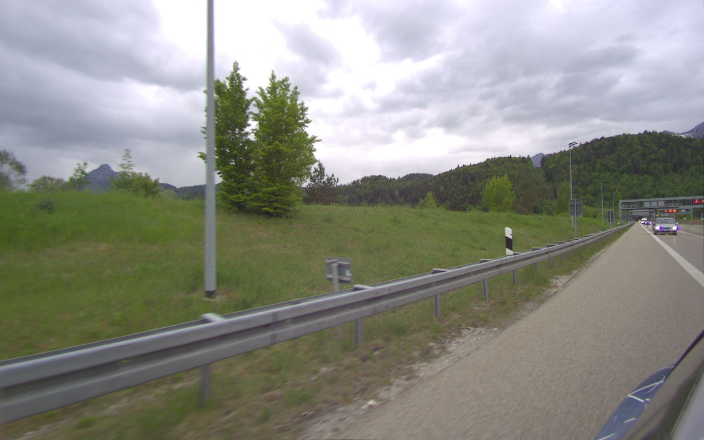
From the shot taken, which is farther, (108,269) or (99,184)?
(99,184)

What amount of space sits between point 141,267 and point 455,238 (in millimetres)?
14314

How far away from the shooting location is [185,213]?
13062 millimetres

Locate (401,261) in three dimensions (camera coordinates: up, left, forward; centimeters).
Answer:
(-140, -173, 1155)

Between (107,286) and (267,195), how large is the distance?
8939 millimetres

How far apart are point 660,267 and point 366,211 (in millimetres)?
13011

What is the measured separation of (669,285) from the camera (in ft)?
26.5

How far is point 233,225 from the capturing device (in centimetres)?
1285

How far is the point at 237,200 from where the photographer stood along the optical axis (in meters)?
14.5

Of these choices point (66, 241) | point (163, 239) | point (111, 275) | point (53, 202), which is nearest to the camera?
point (111, 275)

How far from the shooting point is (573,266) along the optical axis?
448 inches

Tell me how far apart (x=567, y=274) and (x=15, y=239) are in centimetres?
1366

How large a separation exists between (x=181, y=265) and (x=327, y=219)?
9.00 metres

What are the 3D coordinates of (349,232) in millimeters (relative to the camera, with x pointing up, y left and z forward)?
(-640, -73, 14845)

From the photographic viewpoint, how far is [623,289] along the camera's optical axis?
7.73 m

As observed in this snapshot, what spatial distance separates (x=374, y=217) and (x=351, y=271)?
32.6 feet

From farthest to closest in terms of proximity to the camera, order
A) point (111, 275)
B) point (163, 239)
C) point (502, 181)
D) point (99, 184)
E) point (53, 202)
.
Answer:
point (502, 181) → point (99, 184) → point (53, 202) → point (163, 239) → point (111, 275)

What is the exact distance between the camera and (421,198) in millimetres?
34236

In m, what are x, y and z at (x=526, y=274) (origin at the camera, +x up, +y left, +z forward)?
(-1.48, -4.71, 9.57)

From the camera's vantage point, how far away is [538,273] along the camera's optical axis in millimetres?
9157

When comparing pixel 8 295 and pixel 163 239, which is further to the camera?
pixel 163 239

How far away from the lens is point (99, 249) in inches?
338

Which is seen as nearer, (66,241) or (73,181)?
(66,241)
